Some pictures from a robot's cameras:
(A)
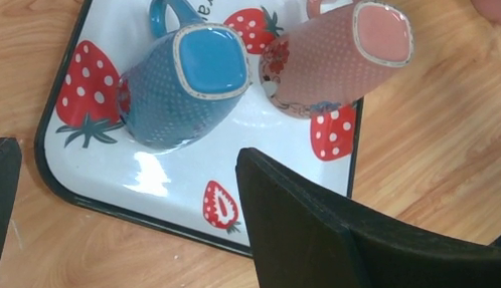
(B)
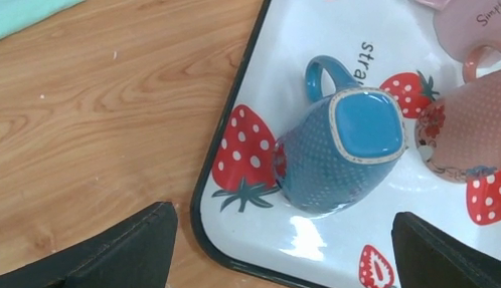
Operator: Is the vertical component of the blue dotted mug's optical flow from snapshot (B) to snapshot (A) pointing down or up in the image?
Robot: Up
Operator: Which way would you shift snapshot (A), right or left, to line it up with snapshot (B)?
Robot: Right
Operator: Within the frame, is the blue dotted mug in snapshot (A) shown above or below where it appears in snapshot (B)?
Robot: Above
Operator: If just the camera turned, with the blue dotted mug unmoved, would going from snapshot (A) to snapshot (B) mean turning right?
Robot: No
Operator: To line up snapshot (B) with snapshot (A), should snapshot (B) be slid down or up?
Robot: Up
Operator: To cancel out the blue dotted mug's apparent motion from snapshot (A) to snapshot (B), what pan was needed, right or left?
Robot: Right
